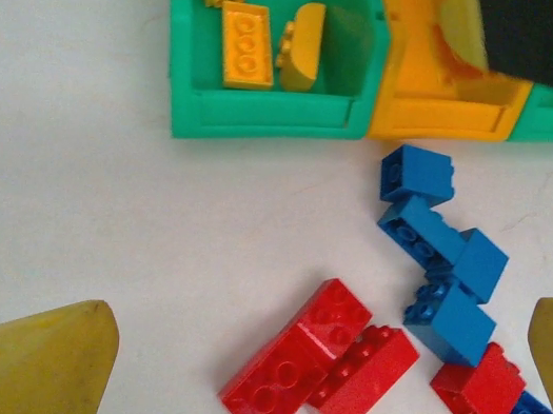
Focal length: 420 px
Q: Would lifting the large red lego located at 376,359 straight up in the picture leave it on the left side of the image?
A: no
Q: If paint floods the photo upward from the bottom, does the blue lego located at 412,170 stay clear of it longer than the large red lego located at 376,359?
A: yes
